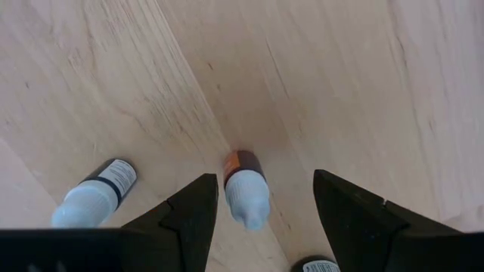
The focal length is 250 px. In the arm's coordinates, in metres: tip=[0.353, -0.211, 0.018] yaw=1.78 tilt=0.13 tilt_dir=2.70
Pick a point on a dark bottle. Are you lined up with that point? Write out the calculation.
Dark bottle: at (95, 197)
Going straight down, the gripper lands at: (265, 175)
Gap right in the picture ≈ -0.073 m
Gap up in the picture ≈ -0.005 m
Picture right, in the arm's axes = (cos(yaw), sin(yaw)) = (cos(1.78), sin(1.78)) = (-0.208, 0.978)
Picture up, in the arm's axes = (-sin(yaw), cos(yaw)) = (-0.978, -0.208)
Move = gap right × picture right + gap up × picture up = -0.073 × (-0.208, 0.978) + (-0.005) × (-0.978, -0.208) = (0.020, -0.070) m
New position = tip + move = (0.353, -0.211) + (0.020, -0.070) = (0.373, -0.281) m
Length of the move = √(0.020² + (-0.070)²) = 0.073 m
Lined up (within 0.02 m)? 0.073 ≥ 0.02, so no
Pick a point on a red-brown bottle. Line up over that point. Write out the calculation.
Red-brown bottle: at (245, 188)
Going straight down, the gripper lands at: (265, 175)
Gap right in the picture ≈ -0.010 m
Gap up in the picture ≈ -0.003 m
Picture right, in the arm's axes = (cos(yaw), sin(yaw)) = (cos(1.78), sin(1.78)) = (-0.208, 0.978)
Picture up, in the arm's axes = (-sin(yaw), cos(yaw)) = (-0.978, -0.208)
Move = gap right × picture right + gap up × picture up = -0.010 × (-0.208, 0.978) + (-0.003) × (-0.978, -0.208) = (0.005, -0.009) m
New position = tip + move = (0.353, -0.211) + (0.005, -0.009) = (0.358, -0.220) m
Length of the move = √(0.005² + (-0.009)²) = 0.010 m
Lined up before moving (within 0.02 m)? 0.010 < 0.02, so yes
